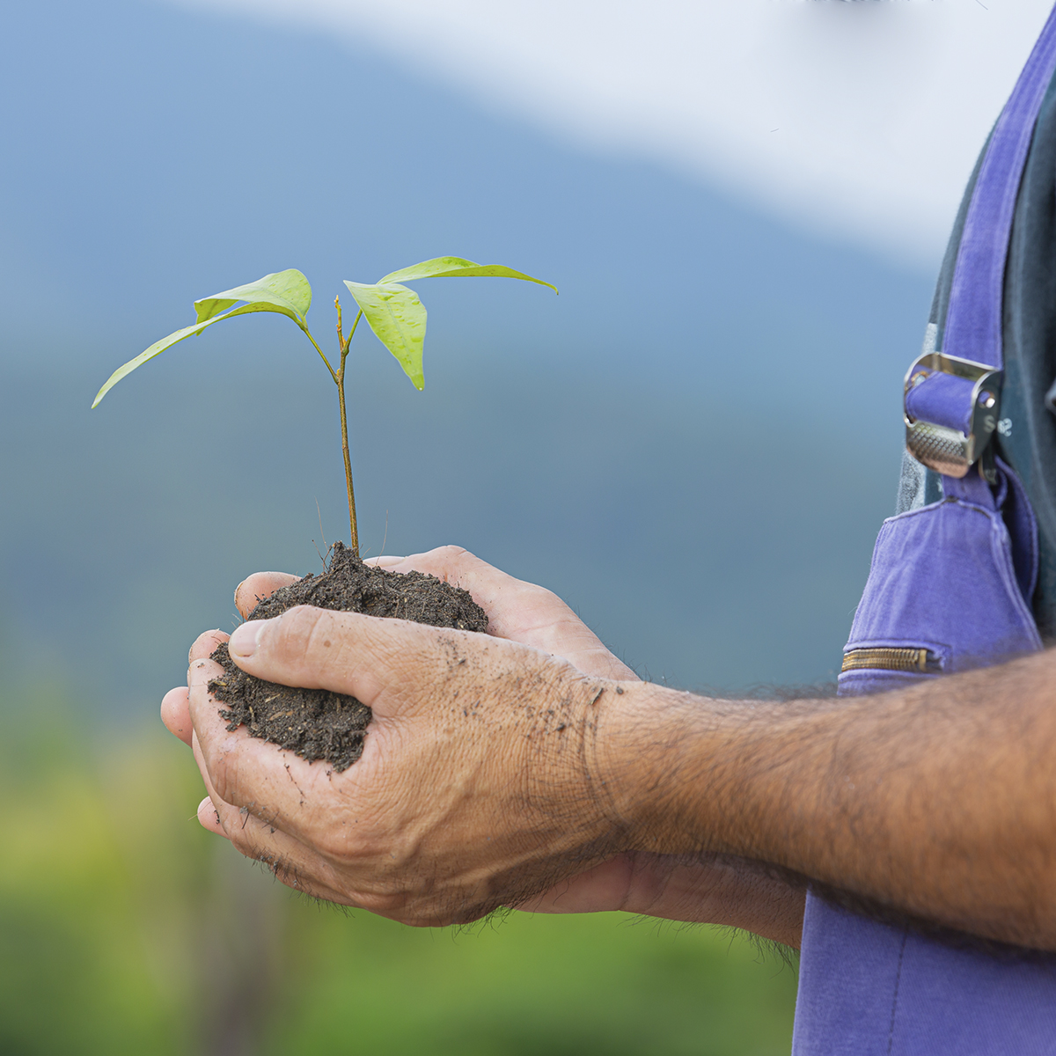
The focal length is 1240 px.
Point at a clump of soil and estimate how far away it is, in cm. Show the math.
Location: (327, 707)
Edges: (249, 730), (424, 575)
Apparent span = sqrt((424 - 249)**2 + (730 - 575)**2) = 234 px
Physical span ~ 9.6 cm
Depth = focal length * physical span / apparent span = 1240 * 9.6 / 234 = 50.9 cm
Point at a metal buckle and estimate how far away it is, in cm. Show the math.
Location: (944, 437)
Edges: (943, 474), (963, 359)
Apparent span = sqrt((963 - 943)**2 + (474 - 359)**2) = 117 px
Physical span ~ 3.9 cm
Depth = focal length * physical span / apparent span = 1240 * 3.9 / 117 = 41.3 cm
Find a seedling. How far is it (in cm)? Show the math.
Location: (374, 307)
Edges: (111, 374), (554, 291)
Apparent span = sqrt((554 - 111)**2 + (374 - 291)**2) = 451 px
Physical span ~ 17.0 cm
Depth = focal length * physical span / apparent span = 1240 * 17.0 / 451 = 46.7 cm
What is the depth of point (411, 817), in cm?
44.1
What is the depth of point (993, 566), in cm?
41.2
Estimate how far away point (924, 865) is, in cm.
37.2
